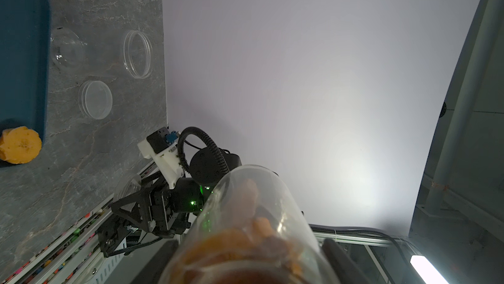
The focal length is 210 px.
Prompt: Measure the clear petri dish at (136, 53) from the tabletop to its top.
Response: 1.8 centimetres.

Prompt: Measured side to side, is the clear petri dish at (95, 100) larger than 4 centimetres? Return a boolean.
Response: True

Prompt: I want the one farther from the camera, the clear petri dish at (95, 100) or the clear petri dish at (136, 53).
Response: The clear petri dish at (136, 53).

